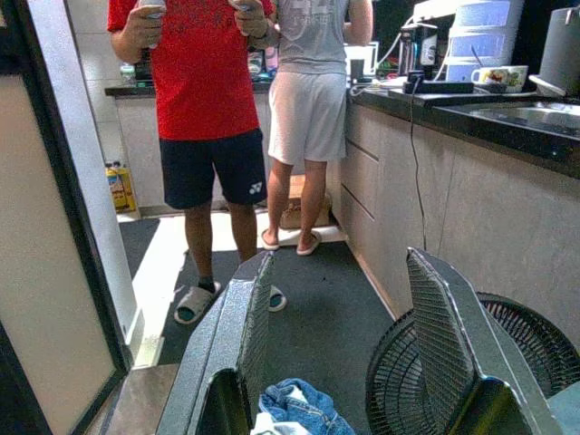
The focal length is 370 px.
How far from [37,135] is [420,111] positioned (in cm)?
97.5

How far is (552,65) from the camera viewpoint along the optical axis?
3.840 ft

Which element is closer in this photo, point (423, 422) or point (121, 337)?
point (423, 422)

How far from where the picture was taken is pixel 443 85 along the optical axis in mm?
1118

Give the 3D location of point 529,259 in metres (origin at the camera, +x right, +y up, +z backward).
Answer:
(0.455, -0.074, -0.705)

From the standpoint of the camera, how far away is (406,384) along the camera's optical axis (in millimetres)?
602

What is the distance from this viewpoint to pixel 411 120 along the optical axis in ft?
3.656

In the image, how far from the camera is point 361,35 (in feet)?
4.913

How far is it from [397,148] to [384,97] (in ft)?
0.594

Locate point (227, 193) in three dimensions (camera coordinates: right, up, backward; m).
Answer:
(-0.232, 0.097, -1.320)

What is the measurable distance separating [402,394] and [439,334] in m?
0.598

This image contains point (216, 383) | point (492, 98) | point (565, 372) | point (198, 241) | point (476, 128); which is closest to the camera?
point (216, 383)

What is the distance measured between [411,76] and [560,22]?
0.492 meters

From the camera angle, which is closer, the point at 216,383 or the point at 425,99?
the point at 216,383

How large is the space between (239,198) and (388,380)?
0.858 meters

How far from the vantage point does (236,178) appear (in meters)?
1.273

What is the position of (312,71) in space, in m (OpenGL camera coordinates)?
(0.078, 0.608, -1.492)

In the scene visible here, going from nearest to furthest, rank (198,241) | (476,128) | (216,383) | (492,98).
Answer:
(216,383) < (476,128) < (492,98) < (198,241)

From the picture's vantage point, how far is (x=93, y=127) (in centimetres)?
106.2

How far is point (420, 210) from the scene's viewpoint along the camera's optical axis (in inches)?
43.86

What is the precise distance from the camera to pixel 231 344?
0.073 metres

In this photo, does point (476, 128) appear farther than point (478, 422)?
Yes

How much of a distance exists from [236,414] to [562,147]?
0.716 m
